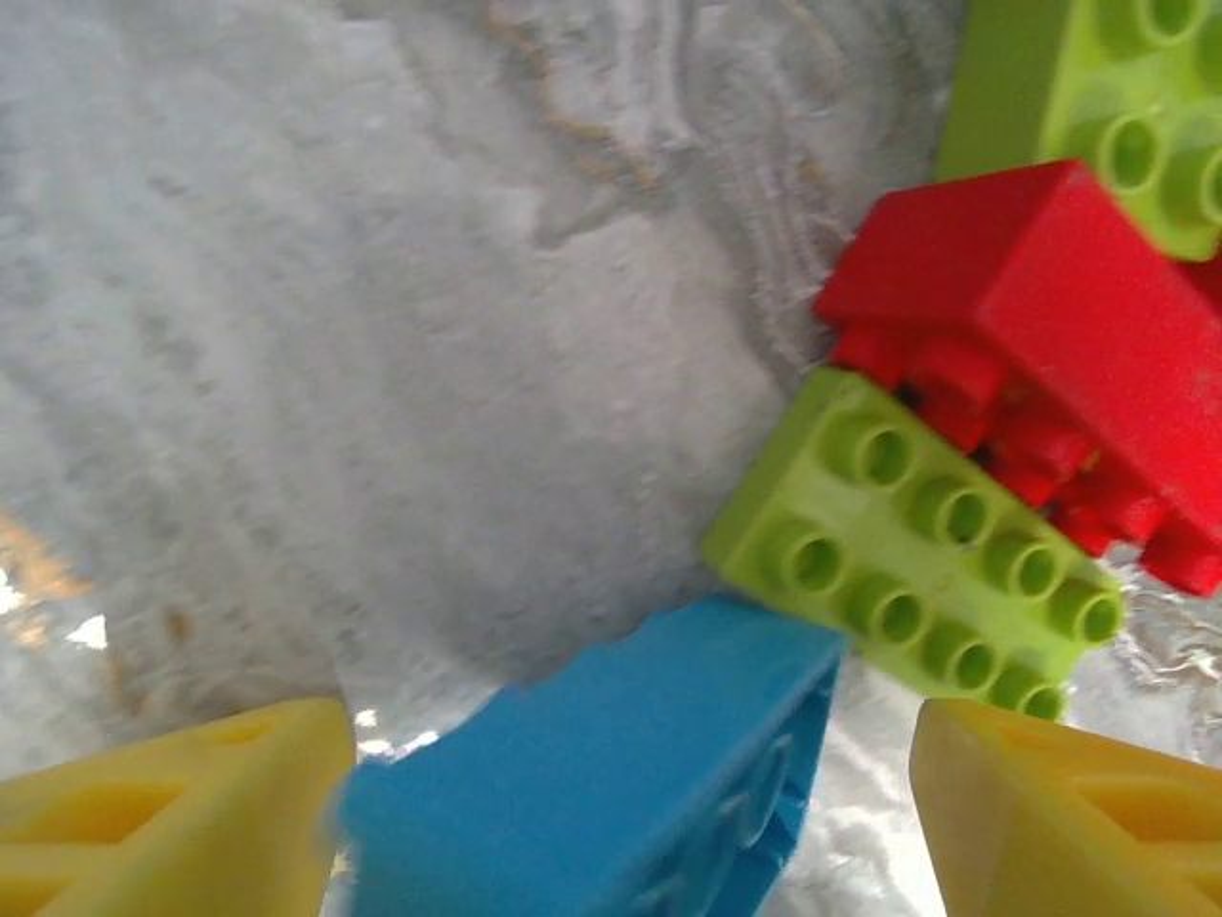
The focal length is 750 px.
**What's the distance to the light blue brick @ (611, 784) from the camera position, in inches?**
2.6 in.

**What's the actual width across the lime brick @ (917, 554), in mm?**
30 mm.

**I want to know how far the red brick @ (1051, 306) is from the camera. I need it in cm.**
7.6 cm.

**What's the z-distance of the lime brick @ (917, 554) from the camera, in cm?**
10.4 cm.

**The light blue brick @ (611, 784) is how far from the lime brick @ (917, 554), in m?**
0.060 m.

